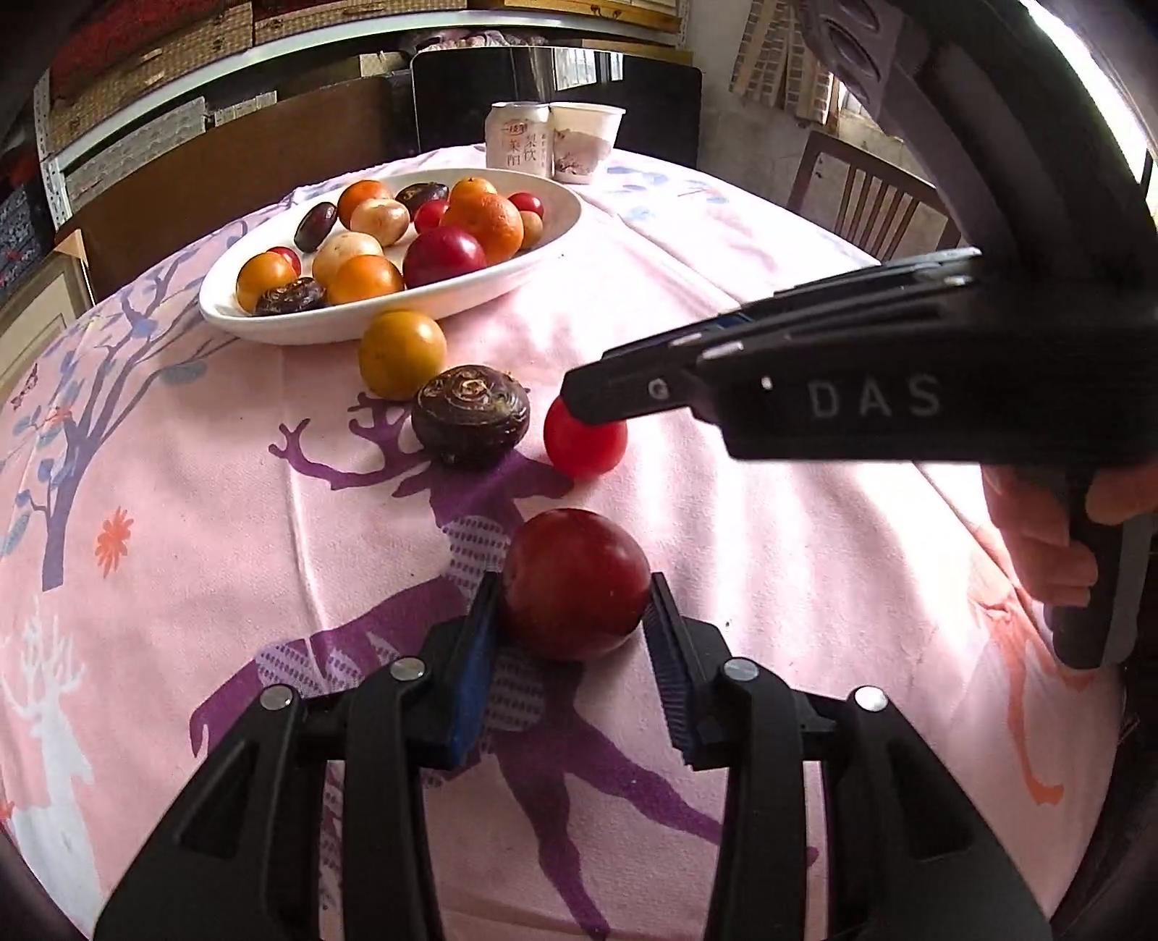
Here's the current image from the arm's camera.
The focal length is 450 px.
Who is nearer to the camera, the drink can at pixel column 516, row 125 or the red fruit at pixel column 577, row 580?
red fruit
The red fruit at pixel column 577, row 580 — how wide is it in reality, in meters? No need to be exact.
0.04
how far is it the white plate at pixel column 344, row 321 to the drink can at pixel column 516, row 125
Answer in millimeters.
291
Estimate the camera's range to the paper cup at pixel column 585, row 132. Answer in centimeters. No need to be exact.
33
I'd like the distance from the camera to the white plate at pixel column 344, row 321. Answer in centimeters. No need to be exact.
16
